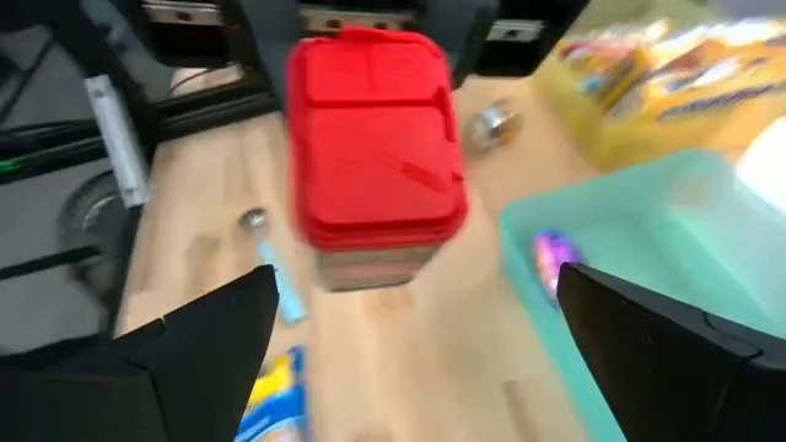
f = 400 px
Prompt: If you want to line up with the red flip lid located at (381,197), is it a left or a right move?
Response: Left.

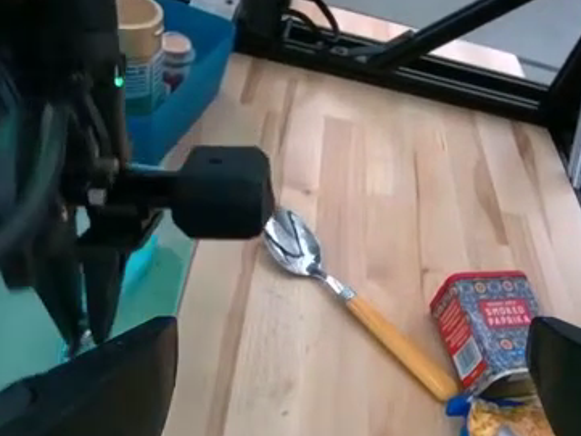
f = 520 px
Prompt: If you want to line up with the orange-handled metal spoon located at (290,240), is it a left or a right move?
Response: Left.

